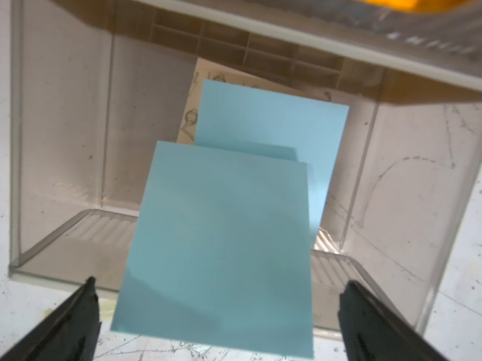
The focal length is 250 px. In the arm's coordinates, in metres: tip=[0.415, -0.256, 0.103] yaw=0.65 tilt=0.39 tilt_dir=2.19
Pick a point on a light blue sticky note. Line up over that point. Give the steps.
Light blue sticky note: pixel (216, 286)
Where the gripper would land: (220, 289)
Gap right in the picture: about -0.002 m
Gap up in the picture: about 0.000 m
Picture right, in the arm's axes = (cos(yaw), sin(yaw)) = (cos(0.65), sin(0.65)) = (0.796, 0.605)
Picture up, in the arm's axes = (-sin(yaw), cos(yaw)) = (-0.605, 0.796)
Move = gap right * picture right + gap up * picture up = -0.002 * (0.796, 0.605) + 0.000 * (-0.605, 0.796) = (-0.002, -0.001) m
New position = tip + move = (0.415, -0.256) + (-0.002, -0.001) = (0.413, -0.257) m
Length of the move = sqrt((-0.002)^2 + (-0.001)^2) = 0.002 m
Already lined up (within 0.02 m)? 0.002 < 0.02, so yes
